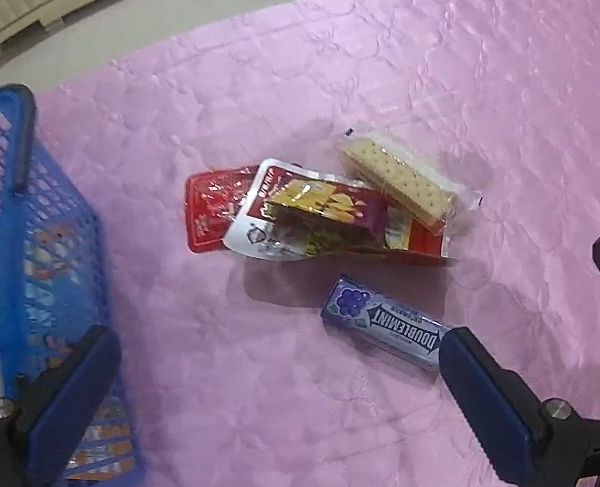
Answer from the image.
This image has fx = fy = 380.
Of the spot at pixel column 35, row 39 and the spot at pixel column 401, row 87, which has the smaller depth?
spot at pixel column 401, row 87

Is the spot at pixel column 269, row 352 less than 30 cm out from the lens? Answer yes or no.
yes

What is the Euclidean distance between the spot at pixel column 174, row 365 and the pink tablecloth located at column 456, row 64, in cm? Round it.
35

How far is the pink tablecloth located at column 456, row 64 from where the picture was taken, in cm? Round it.
30

Answer this for the image: the spot at pixel column 502, row 35 closer to the camera than the spot at pixel column 174, row 365? Answer yes or no.
no

How far off is the spot at pixel column 545, row 279 from whoever took this picture, in cm? Round it.
23

Looking at this photo, what's the depth of the spot at pixel column 85, row 6, in cm? Round it.
107

